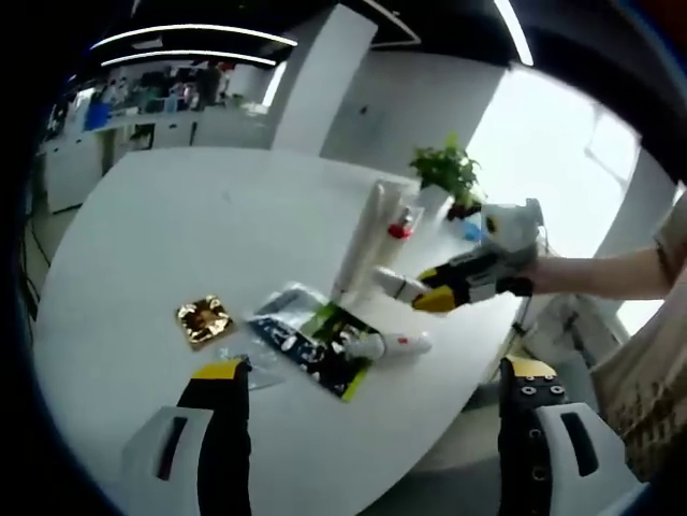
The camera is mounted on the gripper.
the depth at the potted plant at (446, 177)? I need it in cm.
91.0 cm
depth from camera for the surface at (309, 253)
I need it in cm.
40.3 cm
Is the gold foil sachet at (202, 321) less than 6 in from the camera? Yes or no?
no
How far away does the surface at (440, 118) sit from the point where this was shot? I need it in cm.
214.3 cm
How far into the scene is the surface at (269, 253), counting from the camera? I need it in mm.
360 mm
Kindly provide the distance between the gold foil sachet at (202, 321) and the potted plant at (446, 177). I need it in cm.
99.3 cm
